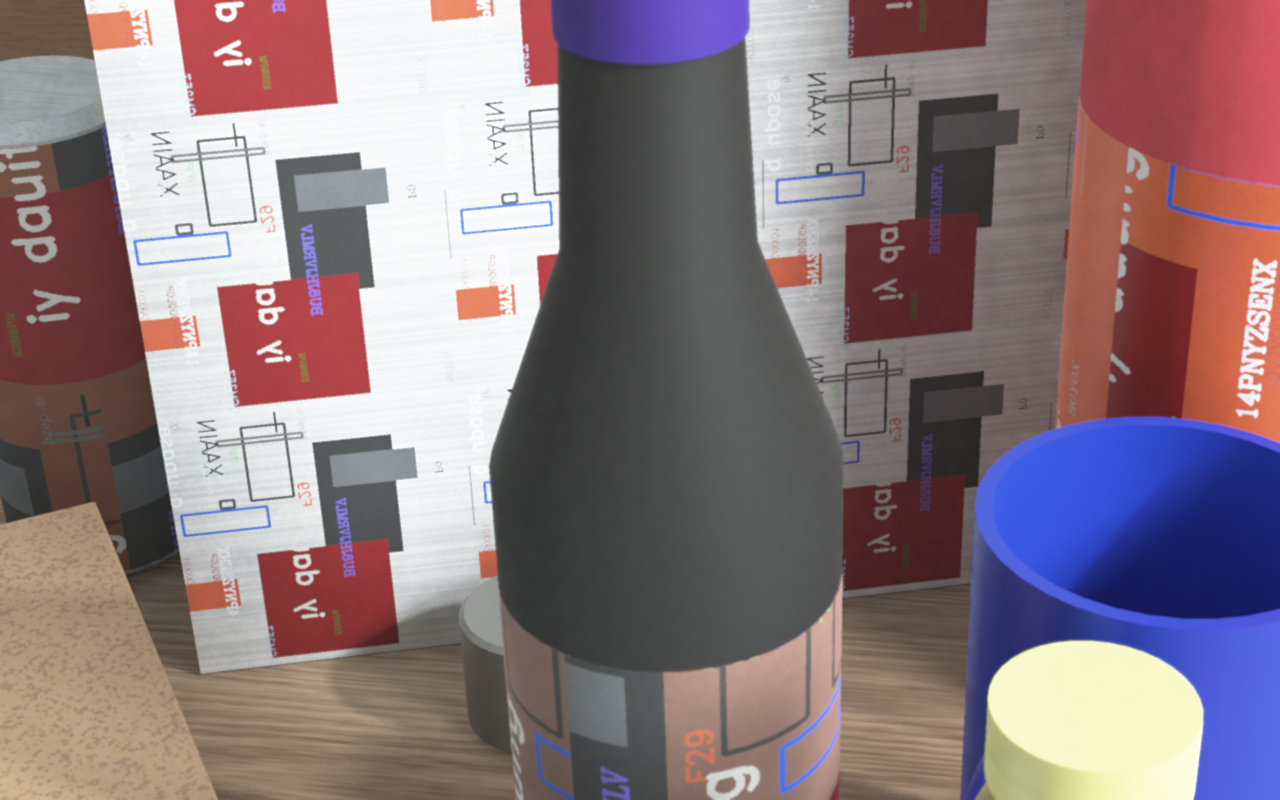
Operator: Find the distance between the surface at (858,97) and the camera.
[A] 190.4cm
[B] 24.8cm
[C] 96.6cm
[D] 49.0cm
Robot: D
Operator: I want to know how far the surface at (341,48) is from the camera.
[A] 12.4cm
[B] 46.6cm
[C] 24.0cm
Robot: B
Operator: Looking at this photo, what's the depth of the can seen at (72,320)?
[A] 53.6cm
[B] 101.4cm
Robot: A
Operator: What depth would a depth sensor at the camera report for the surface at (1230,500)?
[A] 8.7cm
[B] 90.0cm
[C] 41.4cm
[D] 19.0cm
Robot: C
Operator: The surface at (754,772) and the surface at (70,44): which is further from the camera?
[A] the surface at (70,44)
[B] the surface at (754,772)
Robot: A
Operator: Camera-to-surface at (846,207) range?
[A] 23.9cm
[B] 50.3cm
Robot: B
